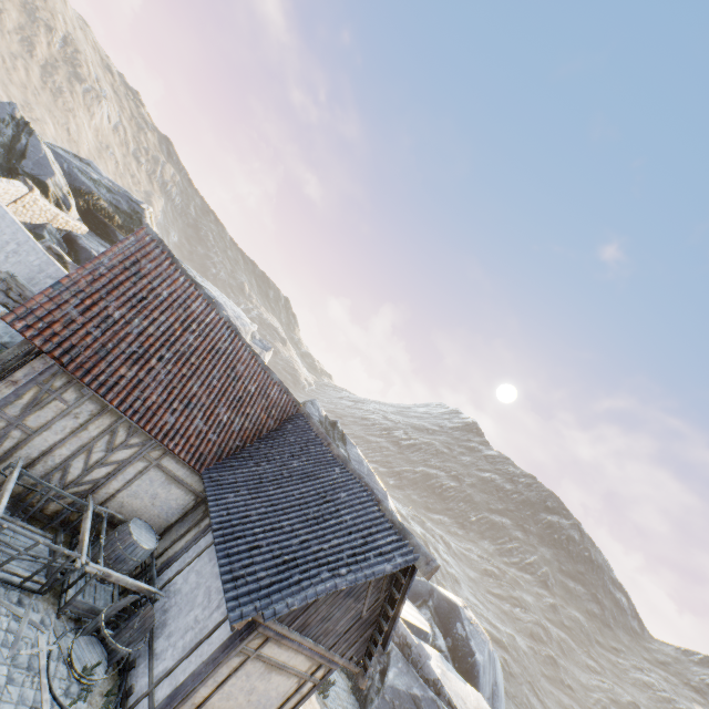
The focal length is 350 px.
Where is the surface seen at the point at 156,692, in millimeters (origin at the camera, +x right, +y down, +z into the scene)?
(-3645, 6239, 6535)

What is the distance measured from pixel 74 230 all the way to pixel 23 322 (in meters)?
18.1

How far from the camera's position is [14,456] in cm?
744

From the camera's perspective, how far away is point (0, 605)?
614cm

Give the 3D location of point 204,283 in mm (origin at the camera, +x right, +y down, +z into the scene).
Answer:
(-12948, -6163, 30578)

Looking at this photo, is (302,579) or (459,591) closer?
(302,579)

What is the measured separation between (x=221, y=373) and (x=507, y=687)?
149 feet

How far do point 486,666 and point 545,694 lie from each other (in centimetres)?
2917

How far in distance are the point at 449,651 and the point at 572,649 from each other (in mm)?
52454

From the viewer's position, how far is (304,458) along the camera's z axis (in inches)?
419

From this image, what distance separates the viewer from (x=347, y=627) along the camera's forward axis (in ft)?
26.0

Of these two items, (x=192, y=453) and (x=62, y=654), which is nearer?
(x=62, y=654)

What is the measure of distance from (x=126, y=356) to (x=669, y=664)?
365 feet

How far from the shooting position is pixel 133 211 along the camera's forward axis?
84.9ft

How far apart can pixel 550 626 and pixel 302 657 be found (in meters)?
72.6

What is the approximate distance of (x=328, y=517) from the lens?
328 inches

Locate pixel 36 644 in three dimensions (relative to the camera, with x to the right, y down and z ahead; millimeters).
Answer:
(-5556, 5053, 6184)

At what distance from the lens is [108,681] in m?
6.77

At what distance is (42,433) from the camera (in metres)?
7.54

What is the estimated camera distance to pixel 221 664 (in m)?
6.38

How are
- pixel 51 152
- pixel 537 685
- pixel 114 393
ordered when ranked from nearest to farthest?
1. pixel 114 393
2. pixel 51 152
3. pixel 537 685

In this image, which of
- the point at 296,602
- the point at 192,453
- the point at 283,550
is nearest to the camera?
the point at 296,602

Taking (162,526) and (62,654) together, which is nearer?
(62,654)
